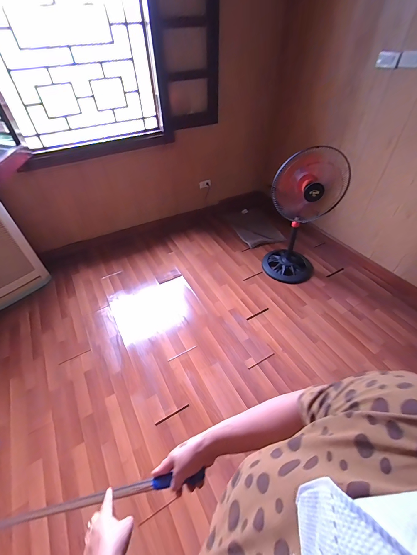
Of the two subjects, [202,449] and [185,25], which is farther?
[185,25]

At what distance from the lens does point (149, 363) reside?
59.52 inches

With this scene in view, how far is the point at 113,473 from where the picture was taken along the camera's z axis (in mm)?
1136

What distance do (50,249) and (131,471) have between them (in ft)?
5.81

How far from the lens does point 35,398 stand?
1387mm

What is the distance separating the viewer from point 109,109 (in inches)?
69.88

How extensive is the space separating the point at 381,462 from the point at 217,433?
1.020 feet

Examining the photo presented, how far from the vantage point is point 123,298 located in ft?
6.11

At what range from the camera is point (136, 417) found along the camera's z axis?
51.55 inches

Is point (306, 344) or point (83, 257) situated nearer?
point (306, 344)

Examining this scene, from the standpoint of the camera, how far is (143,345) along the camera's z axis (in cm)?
159.7

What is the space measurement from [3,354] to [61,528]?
1009mm

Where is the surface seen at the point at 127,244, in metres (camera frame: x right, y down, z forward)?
(-0.741, -0.303, 2.319)

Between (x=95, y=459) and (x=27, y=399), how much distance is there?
537 mm

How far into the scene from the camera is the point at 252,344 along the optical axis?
5.150 ft

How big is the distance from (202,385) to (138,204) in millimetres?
1830

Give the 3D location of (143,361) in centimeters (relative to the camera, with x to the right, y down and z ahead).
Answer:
(-39.0, 50.5, 152.6)

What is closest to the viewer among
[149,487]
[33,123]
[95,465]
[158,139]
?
[149,487]

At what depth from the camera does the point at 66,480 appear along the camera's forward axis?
3.733 feet

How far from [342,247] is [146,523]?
7.118 feet

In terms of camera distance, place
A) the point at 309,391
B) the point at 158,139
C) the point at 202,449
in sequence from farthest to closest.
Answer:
the point at 158,139, the point at 202,449, the point at 309,391

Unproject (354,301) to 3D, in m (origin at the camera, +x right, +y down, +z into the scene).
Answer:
(1.018, 0.167, 1.768)

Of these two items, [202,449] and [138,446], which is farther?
[138,446]
